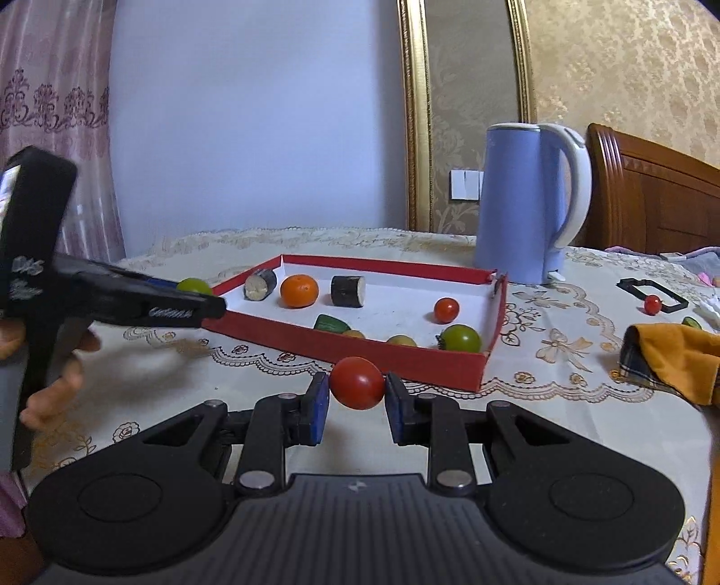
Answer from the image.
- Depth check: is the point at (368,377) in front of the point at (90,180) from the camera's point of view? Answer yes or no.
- Yes
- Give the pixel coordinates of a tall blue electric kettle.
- (531,202)
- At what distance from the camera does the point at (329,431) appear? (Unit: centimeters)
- 21.6 cm
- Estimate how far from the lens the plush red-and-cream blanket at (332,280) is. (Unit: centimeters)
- No plush red-and-cream blanket in view, so I can't say.
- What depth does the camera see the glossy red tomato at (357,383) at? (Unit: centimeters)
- 13.1 cm
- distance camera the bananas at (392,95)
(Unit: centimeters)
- I don't see any bananas in this image.
